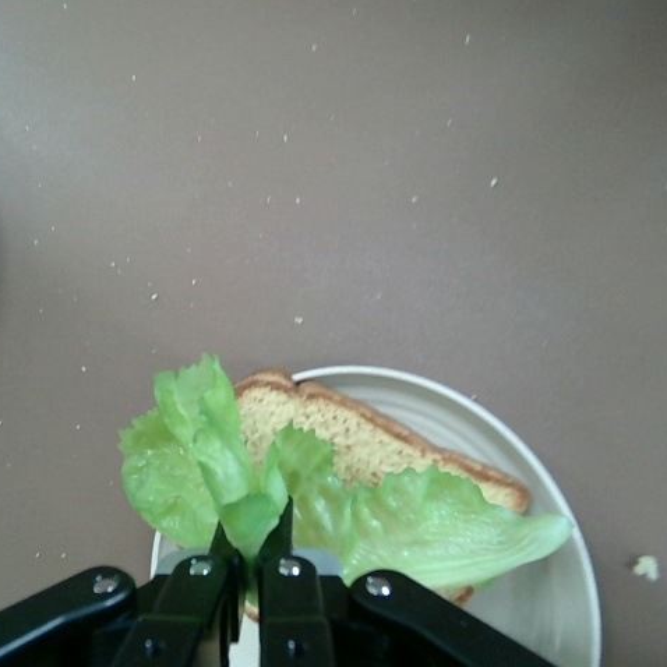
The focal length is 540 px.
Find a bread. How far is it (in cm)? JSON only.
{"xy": [374, 447], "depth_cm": 23.4}
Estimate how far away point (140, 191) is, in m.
0.342
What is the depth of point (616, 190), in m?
0.256
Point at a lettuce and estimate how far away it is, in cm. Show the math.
Pixel: (427, 526)
Edges: (133, 421), (484, 581)
Size in the image = sqrt((484 - 133)^2 + (581 - 421)^2) = 386 px
Physical size ≈ 11.1 cm
Distance from the camera = focal length * physical size / size in the image = 540 * 11.1 / 386 = 15.5 cm
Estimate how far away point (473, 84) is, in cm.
28.7
